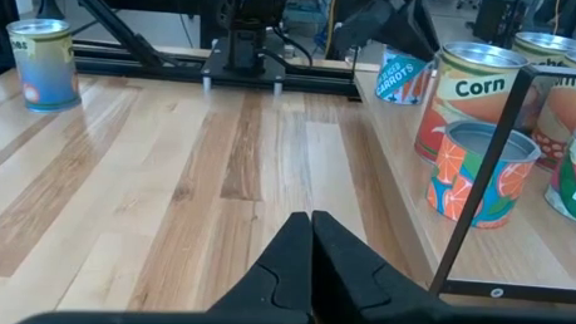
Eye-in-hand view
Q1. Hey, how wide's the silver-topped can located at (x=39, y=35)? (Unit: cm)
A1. Roughly 6.5 centimetres.

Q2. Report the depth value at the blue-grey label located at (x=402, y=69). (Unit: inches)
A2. Roughly 19.4 inches.

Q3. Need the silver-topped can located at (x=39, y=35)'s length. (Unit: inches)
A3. Roughly 4.5 inches.

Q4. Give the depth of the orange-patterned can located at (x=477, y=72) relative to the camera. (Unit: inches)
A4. Roughly 13.4 inches.

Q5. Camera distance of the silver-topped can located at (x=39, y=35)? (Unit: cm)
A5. Roughly 47.3 centimetres.

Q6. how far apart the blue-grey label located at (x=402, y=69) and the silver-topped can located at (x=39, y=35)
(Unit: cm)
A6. Roughly 43.2 centimetres.

